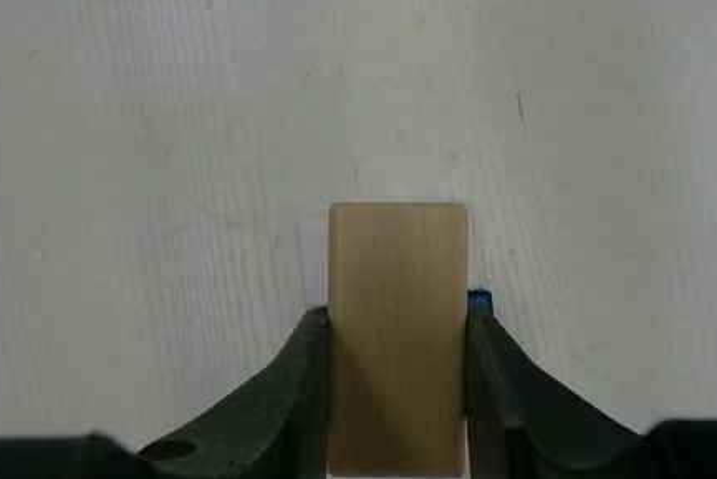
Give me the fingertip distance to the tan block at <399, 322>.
The tan block at <399, 322> is located 1.4 centimetres from the end effector's fingertips.

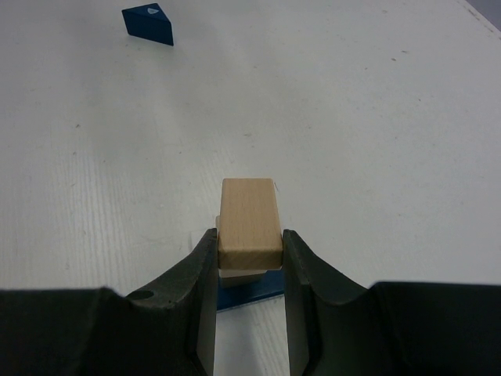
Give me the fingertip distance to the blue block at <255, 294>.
The blue block at <255, 294> is located 8.5 centimetres from the end effector's fingertips.

